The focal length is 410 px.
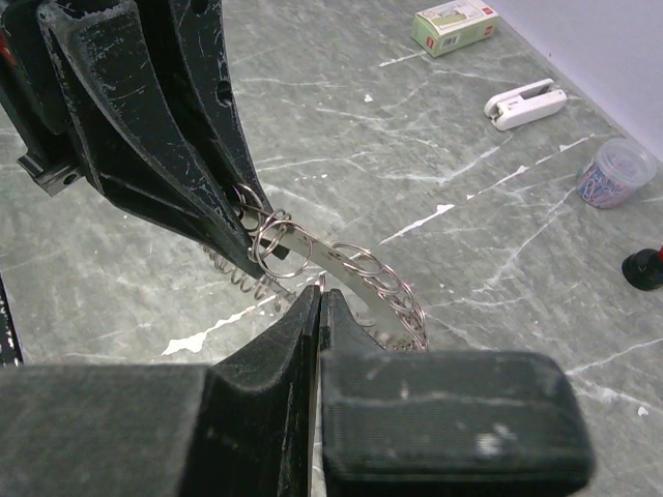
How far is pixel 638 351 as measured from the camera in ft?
1.28

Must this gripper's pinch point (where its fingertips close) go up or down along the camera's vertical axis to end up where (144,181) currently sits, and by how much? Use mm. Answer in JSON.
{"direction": "up", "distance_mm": 43}

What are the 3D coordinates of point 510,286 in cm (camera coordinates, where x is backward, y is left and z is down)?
(-41.1, -17.3, 4.1)

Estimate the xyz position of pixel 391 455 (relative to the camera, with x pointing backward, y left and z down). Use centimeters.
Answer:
(-3.0, -0.4, 1.6)

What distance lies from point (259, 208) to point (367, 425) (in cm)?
14.9

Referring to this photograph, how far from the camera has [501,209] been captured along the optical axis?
0.45 meters

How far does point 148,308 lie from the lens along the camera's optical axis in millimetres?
369

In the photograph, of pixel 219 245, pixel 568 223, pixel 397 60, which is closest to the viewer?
pixel 219 245

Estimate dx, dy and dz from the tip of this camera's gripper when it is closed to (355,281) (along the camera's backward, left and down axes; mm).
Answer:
(-25, -10, -2)

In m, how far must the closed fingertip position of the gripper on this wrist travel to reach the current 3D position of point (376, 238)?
0.28

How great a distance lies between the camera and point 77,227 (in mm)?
400

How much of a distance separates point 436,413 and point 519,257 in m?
0.44

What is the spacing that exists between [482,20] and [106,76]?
22.83 inches

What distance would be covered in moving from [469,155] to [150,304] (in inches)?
15.11

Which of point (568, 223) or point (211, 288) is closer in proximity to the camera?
point (211, 288)

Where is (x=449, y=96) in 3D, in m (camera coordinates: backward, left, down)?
(-0.530, -0.143, -0.195)

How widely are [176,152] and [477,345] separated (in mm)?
327

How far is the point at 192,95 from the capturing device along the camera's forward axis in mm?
140

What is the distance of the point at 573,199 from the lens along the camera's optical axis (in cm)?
47.0

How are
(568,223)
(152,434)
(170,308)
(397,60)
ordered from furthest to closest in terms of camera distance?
(397,60) → (568,223) → (170,308) → (152,434)

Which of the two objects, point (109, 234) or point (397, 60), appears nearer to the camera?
point (109, 234)

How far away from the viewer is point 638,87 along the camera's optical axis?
1.688ft

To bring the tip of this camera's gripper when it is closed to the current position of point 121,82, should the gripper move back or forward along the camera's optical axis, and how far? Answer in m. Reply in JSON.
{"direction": "back", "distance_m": 0.034}

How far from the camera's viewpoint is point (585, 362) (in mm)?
381

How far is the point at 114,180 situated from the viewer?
0.543ft

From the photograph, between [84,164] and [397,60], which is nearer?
[84,164]

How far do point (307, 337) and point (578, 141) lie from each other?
1.784ft
